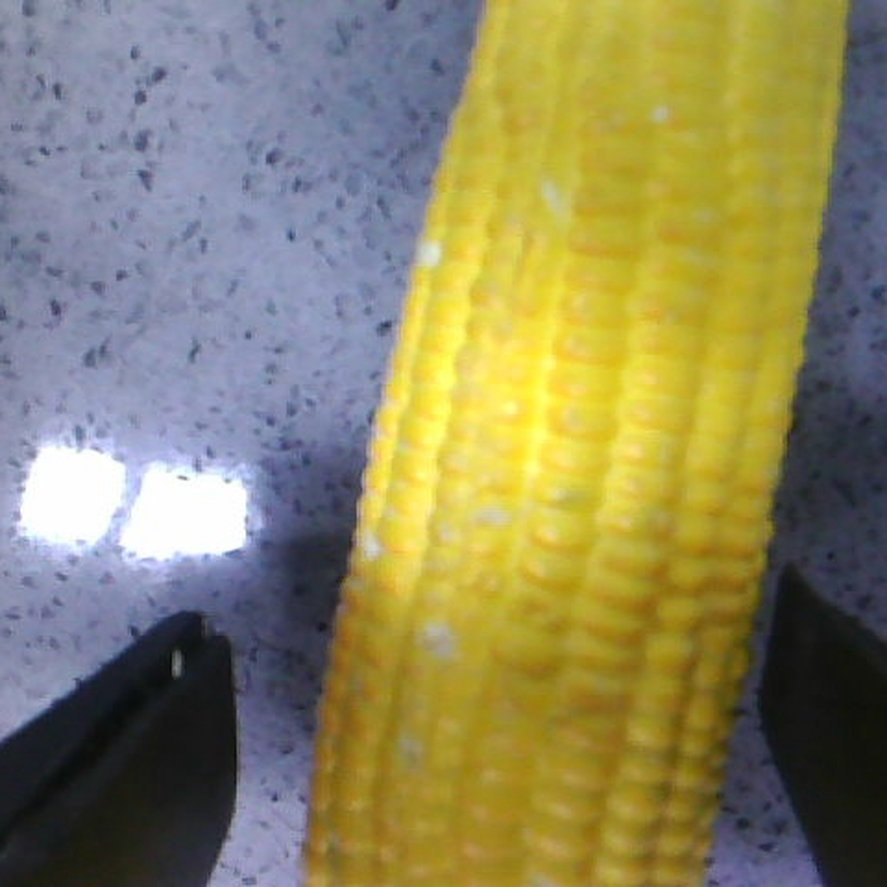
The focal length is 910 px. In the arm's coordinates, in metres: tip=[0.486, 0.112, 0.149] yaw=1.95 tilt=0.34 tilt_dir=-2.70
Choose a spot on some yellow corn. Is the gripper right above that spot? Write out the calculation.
Yellow corn: pixel (538, 655)
Going straight down, the gripper lands at: (499, 671)
Error right in the image ≈ 0.005 m
Error up in the image ≈ 0.007 m
Image right, in the arm's axes = (cos(yaw), sin(yaw)) = (cos(1.95), sin(1.95)) = (-0.370, 0.929)
Image up, in the arm's axes = (-sin(yaw), cos(yaw)) = (-0.929, -0.370)
Move = error right * image right + error up * image up = 0.005 * (-0.370, 0.929) + 0.007 * (-0.929, -0.370) = (-0.008, 0.002) m
Goal = tip + move = (0.486, 0.112) + (-0.008, 0.002) = (0.478, 0.114) m
Length of the move = sqrt((-0.008)^2 + 0.002^2) = 0.008 m
Lined up (within 0.02 m)? 0.008 < 0.02, so yes
